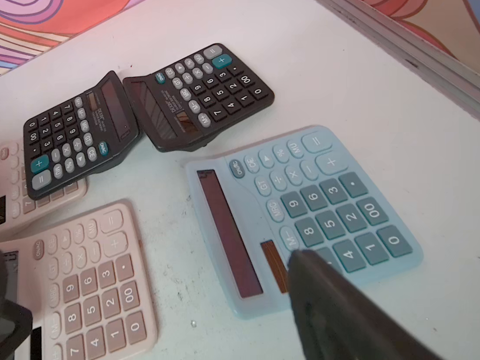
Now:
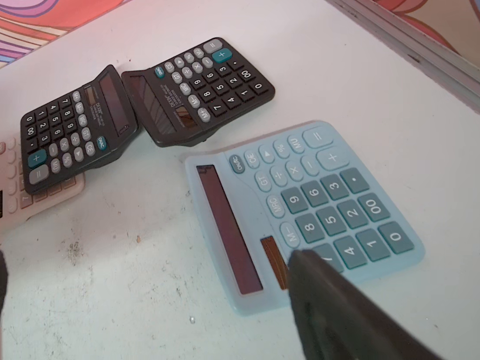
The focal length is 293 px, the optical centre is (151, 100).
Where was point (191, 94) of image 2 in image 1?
[191, 100]
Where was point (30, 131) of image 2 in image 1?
[33, 136]
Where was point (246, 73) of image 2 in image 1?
[245, 79]
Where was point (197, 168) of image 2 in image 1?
[198, 172]
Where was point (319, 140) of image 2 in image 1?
[318, 145]
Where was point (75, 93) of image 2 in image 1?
[77, 99]
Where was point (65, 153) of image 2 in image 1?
[68, 158]
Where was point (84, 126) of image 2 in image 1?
[86, 131]
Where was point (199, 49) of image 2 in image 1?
[199, 54]
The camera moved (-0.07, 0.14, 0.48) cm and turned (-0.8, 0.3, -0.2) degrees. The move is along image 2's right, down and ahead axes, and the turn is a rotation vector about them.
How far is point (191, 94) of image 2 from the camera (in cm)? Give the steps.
Same point in image 1: (191, 100)
Lens distortion: small
With the camera's turn undone = (191, 100) rotated by (0.8, -0.3, 0.2) degrees = (189, 96)
Disparity in x = 189 − 191 = -2 px, too small to triangulate
Depth ≈ 33.6 cm
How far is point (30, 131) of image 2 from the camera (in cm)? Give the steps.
Same point in image 1: (33, 136)
Lens distortion: small
With the camera's turn undone = (33, 136) rotated by (0.8, -0.3, 0.2) degrees = (31, 132)
Disparity in x = 31 − 30 = 1 px, too small to triangulate
Depth ≈ 38.6 cm
